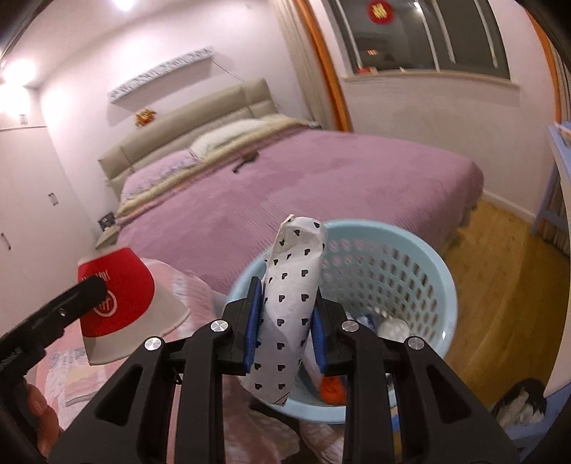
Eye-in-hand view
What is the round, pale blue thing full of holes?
A basket
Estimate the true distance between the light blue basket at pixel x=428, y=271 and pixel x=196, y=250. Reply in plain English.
The light blue basket at pixel x=428, y=271 and pixel x=196, y=250 are 70.2 cm apart.
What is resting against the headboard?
Pillows
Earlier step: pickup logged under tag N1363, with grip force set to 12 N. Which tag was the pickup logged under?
N1363
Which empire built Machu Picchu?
The Inca Empire
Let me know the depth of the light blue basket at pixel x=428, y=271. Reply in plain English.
The light blue basket at pixel x=428, y=271 is at a depth of 22.0 cm.
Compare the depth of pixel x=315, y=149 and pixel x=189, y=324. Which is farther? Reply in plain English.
Looking at pixel x=315, y=149 and pixel x=189, y=324, the one further back is pixel x=315, y=149.
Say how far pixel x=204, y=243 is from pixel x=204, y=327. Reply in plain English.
The vector from pixel x=204, y=243 to pixel x=204, y=327 has a length of 72.3 cm.
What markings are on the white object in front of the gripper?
It has small dark speckles scattered over it.
